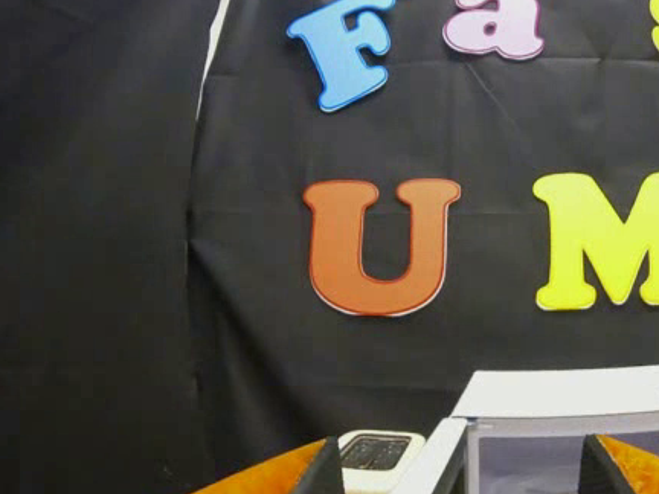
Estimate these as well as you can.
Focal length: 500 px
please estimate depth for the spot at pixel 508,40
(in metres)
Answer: 0.877
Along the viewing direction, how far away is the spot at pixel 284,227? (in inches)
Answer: 37.5
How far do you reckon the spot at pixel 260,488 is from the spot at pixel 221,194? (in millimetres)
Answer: 901
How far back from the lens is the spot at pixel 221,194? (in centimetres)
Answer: 97.4
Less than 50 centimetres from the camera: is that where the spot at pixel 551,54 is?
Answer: No
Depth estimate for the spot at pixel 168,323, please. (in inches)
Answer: 36.0
